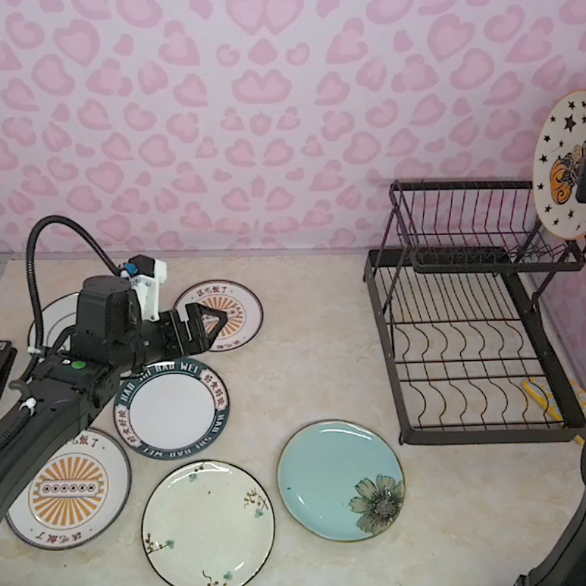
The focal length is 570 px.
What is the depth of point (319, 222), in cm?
120.1
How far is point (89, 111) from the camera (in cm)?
101.6
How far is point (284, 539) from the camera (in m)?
0.850
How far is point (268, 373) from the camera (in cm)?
104.1
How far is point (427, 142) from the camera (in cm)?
106.1
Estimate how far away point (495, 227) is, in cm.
122.6
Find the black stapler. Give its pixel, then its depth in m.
(2, 356), 1.038 m
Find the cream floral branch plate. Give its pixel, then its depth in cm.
(208, 528), 85.5 cm
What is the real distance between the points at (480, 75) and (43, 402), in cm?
87.9
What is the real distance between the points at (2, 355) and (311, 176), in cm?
67.8
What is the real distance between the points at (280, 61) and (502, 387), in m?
0.679
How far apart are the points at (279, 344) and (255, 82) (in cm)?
47.5
